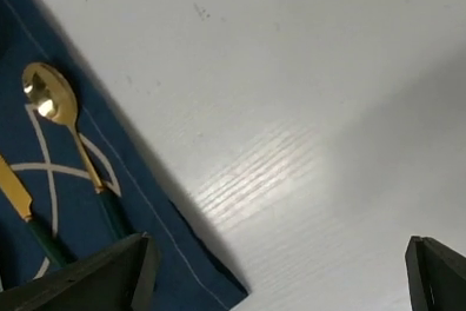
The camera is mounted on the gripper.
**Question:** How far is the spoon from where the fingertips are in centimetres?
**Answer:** 26.0

